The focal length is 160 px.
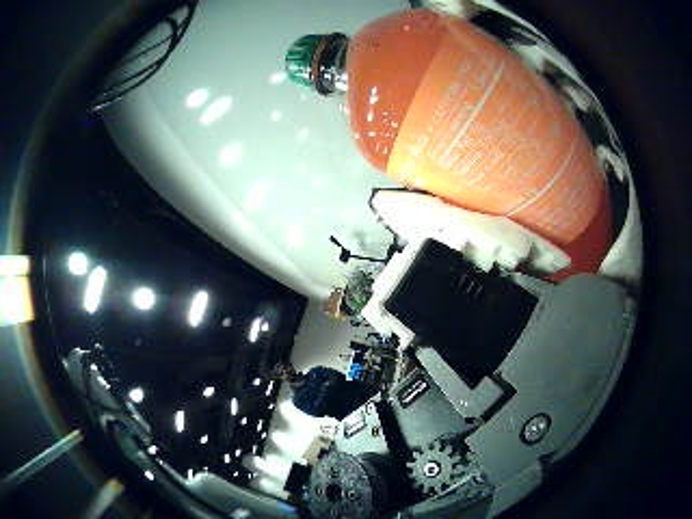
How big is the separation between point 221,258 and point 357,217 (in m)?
3.493

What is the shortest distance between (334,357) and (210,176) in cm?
622.1

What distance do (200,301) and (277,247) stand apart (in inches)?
83.51

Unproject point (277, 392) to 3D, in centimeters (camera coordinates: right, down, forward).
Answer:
(-257.2, 516.2, 485.9)

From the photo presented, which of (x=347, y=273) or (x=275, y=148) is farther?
(x=347, y=273)

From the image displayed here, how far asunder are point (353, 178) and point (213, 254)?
11.623ft

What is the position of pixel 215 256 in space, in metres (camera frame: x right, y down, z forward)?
(-2.741, 0.006, 2.926)

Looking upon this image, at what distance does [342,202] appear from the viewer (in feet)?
2.900

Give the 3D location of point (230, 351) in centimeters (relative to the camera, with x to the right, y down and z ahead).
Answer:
(-291.3, 240.7, 327.9)

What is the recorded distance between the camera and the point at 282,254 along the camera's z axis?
80.11 inches

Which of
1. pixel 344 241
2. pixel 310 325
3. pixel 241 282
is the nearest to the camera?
pixel 344 241

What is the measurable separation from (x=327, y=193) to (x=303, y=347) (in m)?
6.525

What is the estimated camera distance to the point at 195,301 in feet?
7.372

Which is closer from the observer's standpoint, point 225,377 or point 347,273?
point 347,273

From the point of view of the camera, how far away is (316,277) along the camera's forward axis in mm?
2631

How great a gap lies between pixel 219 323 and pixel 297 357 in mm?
3766

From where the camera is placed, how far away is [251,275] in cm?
399.4

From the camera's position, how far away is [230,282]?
3355 millimetres

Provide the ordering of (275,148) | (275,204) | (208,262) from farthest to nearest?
(208,262), (275,204), (275,148)

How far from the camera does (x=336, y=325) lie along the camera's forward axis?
232.92 inches

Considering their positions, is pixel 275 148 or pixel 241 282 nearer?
pixel 275 148

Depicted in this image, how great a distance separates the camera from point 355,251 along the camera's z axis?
1.413 metres

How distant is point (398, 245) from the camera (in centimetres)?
113.7
